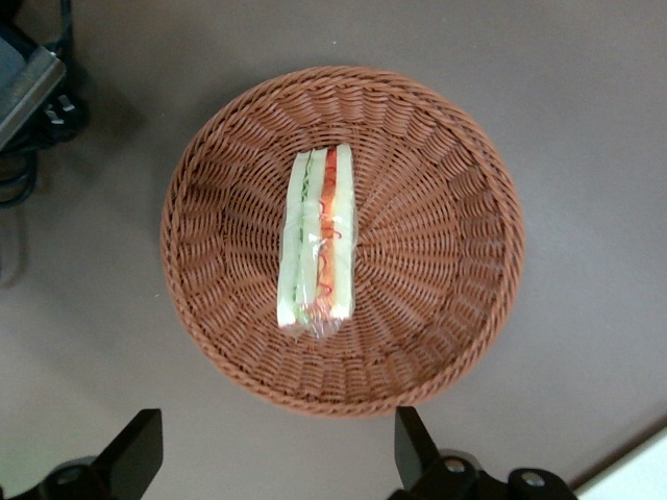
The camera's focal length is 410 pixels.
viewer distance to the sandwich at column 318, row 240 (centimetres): 28
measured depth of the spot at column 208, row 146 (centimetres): 31
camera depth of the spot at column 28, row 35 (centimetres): 35
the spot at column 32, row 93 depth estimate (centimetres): 29
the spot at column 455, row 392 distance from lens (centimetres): 41
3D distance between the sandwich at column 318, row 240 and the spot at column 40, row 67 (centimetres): 23
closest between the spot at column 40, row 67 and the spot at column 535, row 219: spot at column 40, row 67
